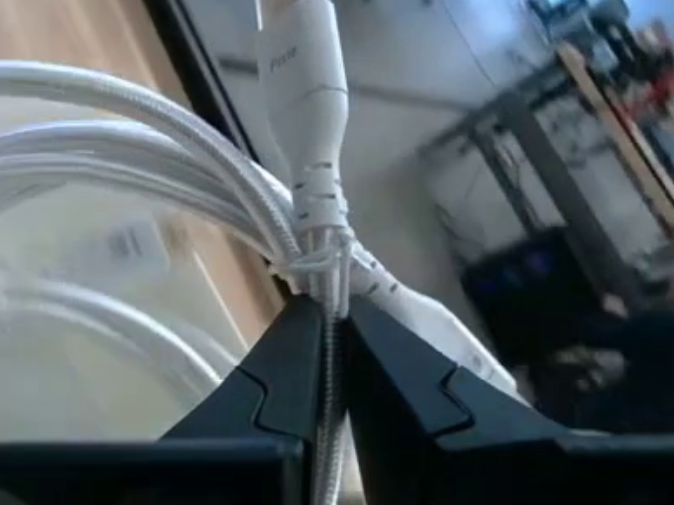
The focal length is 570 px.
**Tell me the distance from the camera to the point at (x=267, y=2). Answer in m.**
0.12 m

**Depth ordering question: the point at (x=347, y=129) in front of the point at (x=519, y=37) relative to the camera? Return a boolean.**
true

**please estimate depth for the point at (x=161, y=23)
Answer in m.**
0.35 m

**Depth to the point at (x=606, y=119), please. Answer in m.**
2.39 m

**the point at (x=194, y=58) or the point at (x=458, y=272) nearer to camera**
the point at (x=194, y=58)

